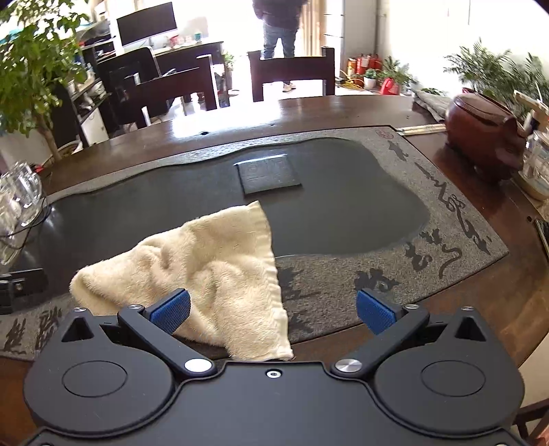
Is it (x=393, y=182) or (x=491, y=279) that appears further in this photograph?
(x=393, y=182)

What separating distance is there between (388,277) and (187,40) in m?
3.025

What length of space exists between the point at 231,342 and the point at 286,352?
50 millimetres

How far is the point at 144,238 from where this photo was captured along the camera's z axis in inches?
13.34

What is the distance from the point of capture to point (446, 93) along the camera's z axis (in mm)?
2000

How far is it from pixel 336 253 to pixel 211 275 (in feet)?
0.486

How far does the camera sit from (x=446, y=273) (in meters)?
0.267

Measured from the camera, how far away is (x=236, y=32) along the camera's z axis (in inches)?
93.22

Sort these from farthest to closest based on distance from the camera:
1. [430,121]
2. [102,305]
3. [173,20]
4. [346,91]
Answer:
[346,91]
[173,20]
[430,121]
[102,305]

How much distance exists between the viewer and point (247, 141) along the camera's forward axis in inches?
19.72

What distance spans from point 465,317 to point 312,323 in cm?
18.9

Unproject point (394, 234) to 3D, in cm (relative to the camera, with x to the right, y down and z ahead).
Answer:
(16.1, 1.0, 31.7)

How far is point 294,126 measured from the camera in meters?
0.539

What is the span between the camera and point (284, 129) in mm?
529

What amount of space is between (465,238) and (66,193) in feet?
2.547

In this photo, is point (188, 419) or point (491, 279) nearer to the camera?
point (188, 419)

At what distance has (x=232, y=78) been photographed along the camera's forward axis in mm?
2640

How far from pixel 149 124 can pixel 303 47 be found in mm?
3172

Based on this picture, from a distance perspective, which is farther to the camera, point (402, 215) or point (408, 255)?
point (402, 215)

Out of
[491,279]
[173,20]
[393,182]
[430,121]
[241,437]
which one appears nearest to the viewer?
[241,437]

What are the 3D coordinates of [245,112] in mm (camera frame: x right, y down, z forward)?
(-74, -296, 607)

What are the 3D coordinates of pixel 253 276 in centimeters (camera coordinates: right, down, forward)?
(-2.2, 5.1, 26.9)

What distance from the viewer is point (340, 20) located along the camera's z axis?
2.463 meters
